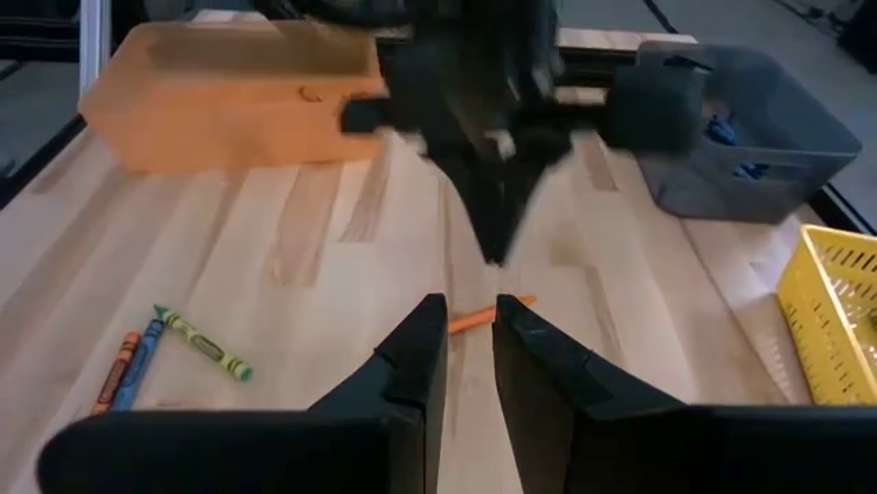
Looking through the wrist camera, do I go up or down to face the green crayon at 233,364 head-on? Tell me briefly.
Go down to aim at the green crayon at 233,364.
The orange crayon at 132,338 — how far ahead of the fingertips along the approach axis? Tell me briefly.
Something like 15.3cm.
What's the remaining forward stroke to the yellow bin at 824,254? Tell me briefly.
About 20.5cm along the axis.
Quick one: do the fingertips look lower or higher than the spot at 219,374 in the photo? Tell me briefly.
In the photo, the fingertips appear higher than the spot at 219,374.
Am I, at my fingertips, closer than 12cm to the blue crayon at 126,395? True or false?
False.
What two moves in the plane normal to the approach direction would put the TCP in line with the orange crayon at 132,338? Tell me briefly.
It needs 20.9cm to the left and 10.3cm down.
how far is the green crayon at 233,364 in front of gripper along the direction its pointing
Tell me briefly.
Close to 14.0cm.
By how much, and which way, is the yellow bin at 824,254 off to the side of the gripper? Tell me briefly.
That's 27.4cm to the right.
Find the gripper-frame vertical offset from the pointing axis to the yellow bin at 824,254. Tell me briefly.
Move the gripper 6.5cm down.
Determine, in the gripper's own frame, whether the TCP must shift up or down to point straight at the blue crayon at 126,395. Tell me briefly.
The gripper should go down.
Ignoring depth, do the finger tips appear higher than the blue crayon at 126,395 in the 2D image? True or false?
True.
